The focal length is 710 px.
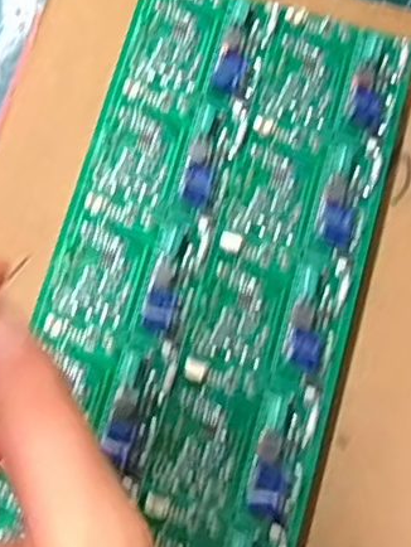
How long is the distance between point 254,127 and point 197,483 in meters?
0.124

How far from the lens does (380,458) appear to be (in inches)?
10.37

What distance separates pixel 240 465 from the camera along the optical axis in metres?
0.248

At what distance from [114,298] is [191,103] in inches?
3.01

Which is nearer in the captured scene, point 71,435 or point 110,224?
point 71,435

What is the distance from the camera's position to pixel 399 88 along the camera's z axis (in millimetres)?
262

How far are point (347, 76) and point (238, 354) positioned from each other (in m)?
0.110

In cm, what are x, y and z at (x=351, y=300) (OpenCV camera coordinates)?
(5.1, 0.9, 25.4)

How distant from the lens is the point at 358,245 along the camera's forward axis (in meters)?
0.255

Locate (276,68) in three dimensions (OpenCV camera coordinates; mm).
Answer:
(27, -77, 262)

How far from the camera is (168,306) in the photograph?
0.812 ft

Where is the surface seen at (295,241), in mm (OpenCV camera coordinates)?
(32, -12, 255)

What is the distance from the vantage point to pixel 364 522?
260 millimetres

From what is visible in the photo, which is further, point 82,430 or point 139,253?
point 139,253

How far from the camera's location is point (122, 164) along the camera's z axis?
257 millimetres

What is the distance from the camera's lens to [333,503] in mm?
261

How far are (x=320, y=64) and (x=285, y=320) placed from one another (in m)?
0.096

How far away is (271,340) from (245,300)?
0.016 m

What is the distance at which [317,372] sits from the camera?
0.249m

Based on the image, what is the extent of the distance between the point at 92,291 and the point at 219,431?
0.064 m

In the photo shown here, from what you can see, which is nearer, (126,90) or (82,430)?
(82,430)
